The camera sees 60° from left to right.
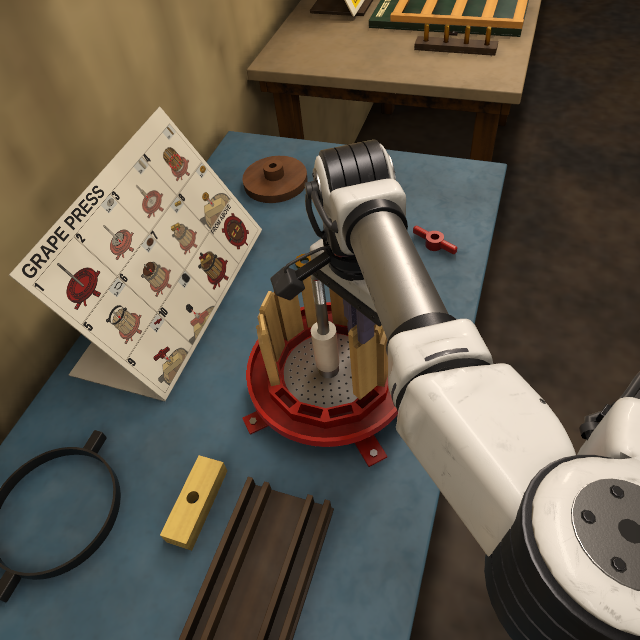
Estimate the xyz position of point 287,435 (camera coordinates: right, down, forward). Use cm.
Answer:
(-4.6, 16.5, 79.7)

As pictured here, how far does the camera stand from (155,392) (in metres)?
0.899

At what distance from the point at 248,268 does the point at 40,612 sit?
644 mm

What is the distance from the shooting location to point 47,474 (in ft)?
2.794

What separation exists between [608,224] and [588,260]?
224 millimetres

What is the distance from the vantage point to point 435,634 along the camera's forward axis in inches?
52.66

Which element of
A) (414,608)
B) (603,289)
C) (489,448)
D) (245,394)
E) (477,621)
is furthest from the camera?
(603,289)

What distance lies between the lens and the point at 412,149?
8.379 feet

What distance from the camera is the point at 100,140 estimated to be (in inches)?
39.51

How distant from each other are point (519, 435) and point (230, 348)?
721 millimetres

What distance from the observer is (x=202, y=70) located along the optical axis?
1275mm

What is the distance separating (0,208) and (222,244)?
370 millimetres

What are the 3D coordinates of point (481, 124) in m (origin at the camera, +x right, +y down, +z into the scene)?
(0.400, -0.485, 1.384)

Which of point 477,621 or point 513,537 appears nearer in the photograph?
point 513,537

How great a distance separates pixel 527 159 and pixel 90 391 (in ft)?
7.021

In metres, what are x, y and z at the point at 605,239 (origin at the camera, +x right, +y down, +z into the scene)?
(1.073, -0.302, 2.098)

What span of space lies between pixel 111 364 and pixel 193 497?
30.6 centimetres

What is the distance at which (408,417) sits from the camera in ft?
1.101

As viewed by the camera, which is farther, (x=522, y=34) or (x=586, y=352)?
(x=586, y=352)

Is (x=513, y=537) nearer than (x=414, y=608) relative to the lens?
Yes

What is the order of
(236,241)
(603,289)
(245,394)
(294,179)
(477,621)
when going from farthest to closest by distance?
1. (603,289)
2. (477,621)
3. (294,179)
4. (236,241)
5. (245,394)

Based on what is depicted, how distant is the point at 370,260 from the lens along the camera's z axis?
425 millimetres

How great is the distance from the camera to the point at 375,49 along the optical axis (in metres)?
1.435
